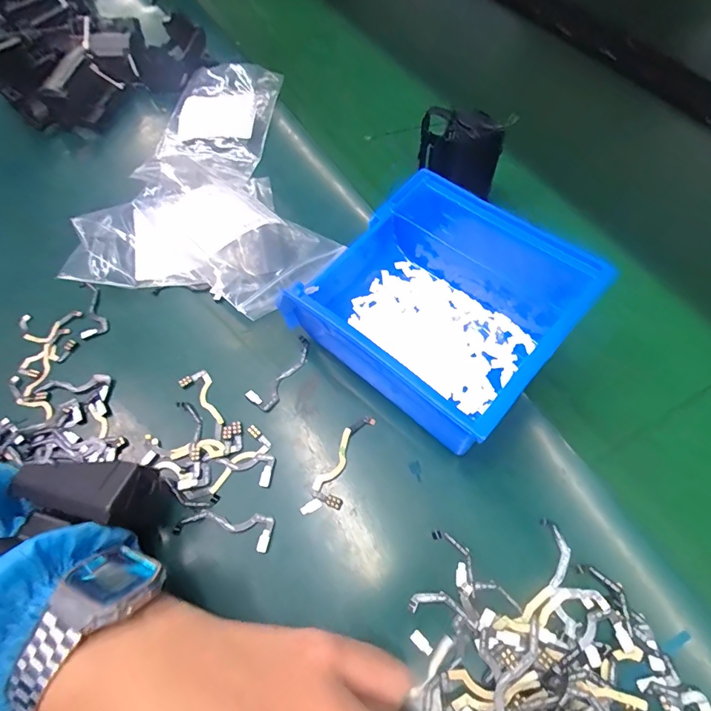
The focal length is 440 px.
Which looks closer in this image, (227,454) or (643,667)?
(643,667)

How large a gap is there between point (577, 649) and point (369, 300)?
0.211 meters

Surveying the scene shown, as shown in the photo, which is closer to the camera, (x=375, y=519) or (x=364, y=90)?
(x=375, y=519)

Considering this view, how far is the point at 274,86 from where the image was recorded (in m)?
0.410

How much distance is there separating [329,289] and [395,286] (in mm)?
48

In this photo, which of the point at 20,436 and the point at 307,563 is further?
the point at 20,436

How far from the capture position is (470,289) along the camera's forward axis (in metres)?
0.284

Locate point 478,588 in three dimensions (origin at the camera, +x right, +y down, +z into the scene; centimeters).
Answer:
(5.9, 11.2, 21.0)

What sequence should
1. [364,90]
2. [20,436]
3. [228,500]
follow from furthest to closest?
1. [364,90]
2. [20,436]
3. [228,500]

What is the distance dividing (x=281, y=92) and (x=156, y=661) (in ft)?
1.418

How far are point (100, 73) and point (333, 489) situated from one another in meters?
0.442

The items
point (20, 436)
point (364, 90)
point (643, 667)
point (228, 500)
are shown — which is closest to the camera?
point (643, 667)

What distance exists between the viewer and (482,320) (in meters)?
0.273

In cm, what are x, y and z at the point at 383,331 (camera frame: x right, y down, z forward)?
(1.8, -1.5, 28.0)

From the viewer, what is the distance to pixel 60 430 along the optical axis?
26.8 cm

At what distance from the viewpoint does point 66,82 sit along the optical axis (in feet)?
1.302

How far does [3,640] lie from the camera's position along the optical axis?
16.1cm

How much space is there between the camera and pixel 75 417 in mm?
273

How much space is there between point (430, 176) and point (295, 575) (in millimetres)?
223

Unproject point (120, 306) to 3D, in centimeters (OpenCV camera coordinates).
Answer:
(-17.0, -3.6, 31.6)

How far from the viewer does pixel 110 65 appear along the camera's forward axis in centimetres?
42.8

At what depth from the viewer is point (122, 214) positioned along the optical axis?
0.346 metres
